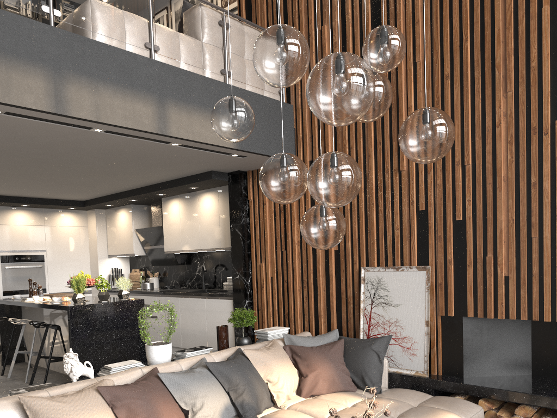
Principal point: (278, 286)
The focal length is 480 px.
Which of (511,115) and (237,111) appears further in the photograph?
(511,115)

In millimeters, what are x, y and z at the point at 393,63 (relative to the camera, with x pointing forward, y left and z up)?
(1811, -436, 848)

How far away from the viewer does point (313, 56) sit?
500cm

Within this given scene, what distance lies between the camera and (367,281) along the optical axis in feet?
15.5

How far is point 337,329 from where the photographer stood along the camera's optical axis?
15.5 ft

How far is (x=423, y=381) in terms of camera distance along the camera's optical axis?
14.0 ft

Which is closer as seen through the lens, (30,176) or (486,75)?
(486,75)

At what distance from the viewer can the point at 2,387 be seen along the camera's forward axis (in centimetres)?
534

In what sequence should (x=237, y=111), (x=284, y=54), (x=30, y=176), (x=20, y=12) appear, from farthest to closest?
(x=20, y=12)
(x=30, y=176)
(x=237, y=111)
(x=284, y=54)

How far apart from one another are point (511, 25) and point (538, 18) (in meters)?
0.19

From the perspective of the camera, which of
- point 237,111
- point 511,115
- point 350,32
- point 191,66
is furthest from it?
point 350,32

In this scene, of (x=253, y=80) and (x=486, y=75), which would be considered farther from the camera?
(x=253, y=80)

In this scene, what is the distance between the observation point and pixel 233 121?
1938 millimetres

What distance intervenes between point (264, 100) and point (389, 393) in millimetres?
3138

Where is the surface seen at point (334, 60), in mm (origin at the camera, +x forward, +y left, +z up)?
(1537, -182, 729)

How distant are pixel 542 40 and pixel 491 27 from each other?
1.40ft

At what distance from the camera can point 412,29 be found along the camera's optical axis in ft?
14.1

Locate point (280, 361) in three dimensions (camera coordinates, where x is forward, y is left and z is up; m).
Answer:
(4.01, -0.02, -0.63)

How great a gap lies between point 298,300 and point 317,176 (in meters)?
3.46

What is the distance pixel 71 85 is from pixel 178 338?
4.03 meters

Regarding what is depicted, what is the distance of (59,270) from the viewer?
8.05 metres

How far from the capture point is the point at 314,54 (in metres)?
5.01

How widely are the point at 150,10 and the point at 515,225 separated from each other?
11.4 ft
